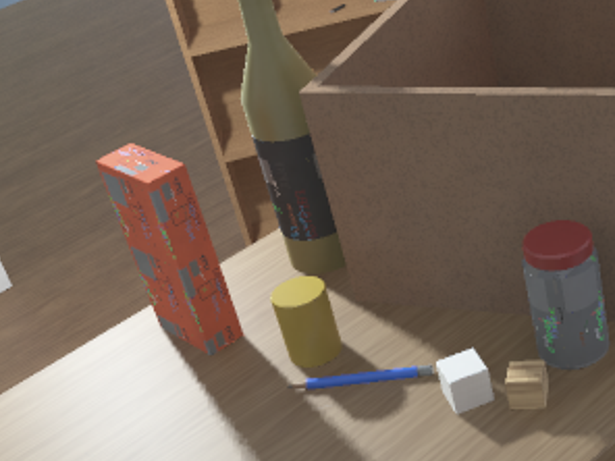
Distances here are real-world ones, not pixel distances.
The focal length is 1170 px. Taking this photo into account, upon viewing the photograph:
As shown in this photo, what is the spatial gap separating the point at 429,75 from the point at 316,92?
0.234 meters

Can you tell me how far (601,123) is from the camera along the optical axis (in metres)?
0.891

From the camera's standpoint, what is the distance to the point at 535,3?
1292mm

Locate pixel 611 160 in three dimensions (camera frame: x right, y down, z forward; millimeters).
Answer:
(241, -56, 905)

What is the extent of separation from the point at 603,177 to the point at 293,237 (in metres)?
0.359

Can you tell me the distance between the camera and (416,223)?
3.397ft

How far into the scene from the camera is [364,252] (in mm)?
1084

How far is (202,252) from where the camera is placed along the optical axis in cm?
106.7

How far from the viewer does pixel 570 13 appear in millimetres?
1278

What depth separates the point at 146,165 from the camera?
104.8 centimetres

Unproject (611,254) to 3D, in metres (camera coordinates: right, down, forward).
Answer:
(0.254, 0.019, 0.953)

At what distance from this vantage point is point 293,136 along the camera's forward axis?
1.108m
